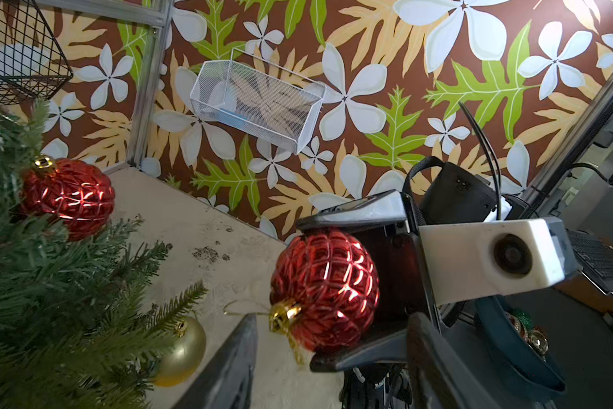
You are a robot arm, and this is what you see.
Q1. If I add a logo on one half, which half keeps it off the gold bauble at pixel 178,365, right or left?
A1. right

Q2. If this were one lens of a stereo pair, which would show the smaller disparity between left and right images: the gold bauble at pixel 178,365 or the red bauble at pixel 325,271?
A2. the gold bauble

Q3. If a person described the red bauble at pixel 325,271 as being to the left of the gold bauble at pixel 178,365 here, did they get it right?
A3. no

Q4. If the picture loses rows of pixels from its top, does the red bauble at pixel 325,271 outlast the gold bauble at pixel 178,365?
A4. no

